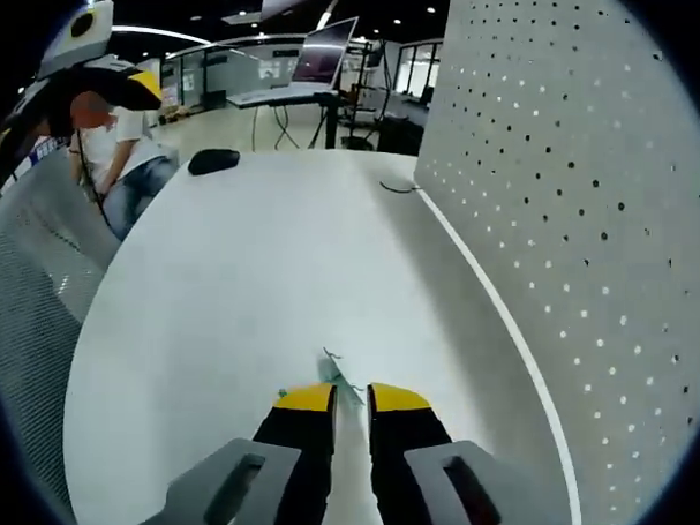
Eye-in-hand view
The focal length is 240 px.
Tell me by how much the spot at pixel <264, 103> is farther from the camera than the white tabletop at <245, 276>.
Options: 26 cm | 15 cm
Answer: 26 cm
What depth does the camera see the spot at pixel <195, 107> at?
Options: 2329 cm | 457 cm | 1353 cm | 786 cm
Answer: 457 cm
Determine whether the spot at pixel <290, 196> or the spot at pixel <320, 294> is closer to the camera.
Options: the spot at pixel <290, 196> | the spot at pixel <320, 294>
Answer: the spot at pixel <320, 294>
The white tabletop at <245, 276> from the spot at pixel <290, 196>, distance?
Options: 7 cm | 15 cm
Answer: 15 cm
how far is the spot at pixel <264, 103> from the spot at pixel <195, 107> in real life
Options: 966 cm | 1365 cm | 684 cm | 1928 cm
Answer: 684 cm
Quick one: depth of the spot at pixel <358, 124>?
Options: 87 cm | 794 cm | 182 cm | 381 cm
Answer: 381 cm
Checking: how far is the spot at pixel <438, 106> from my camera right now?
Options: 17 cm | 27 cm
Answer: 27 cm
